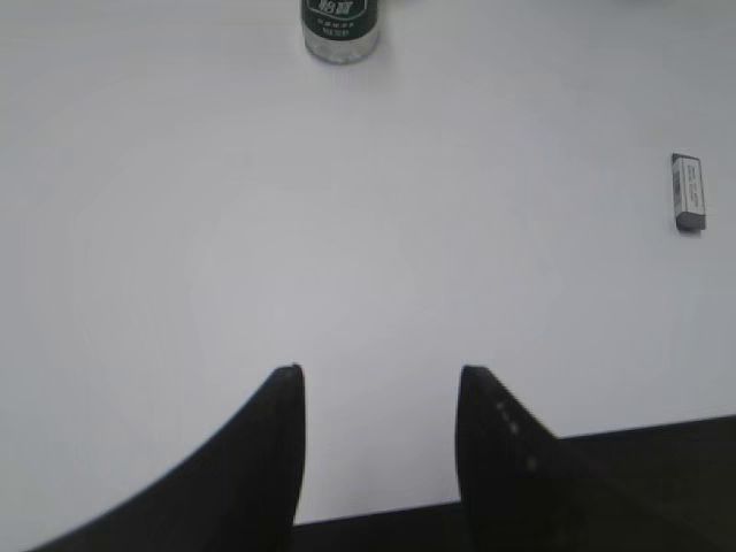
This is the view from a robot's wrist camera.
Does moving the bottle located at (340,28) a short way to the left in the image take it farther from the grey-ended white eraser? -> yes
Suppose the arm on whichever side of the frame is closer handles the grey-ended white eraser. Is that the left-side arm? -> no
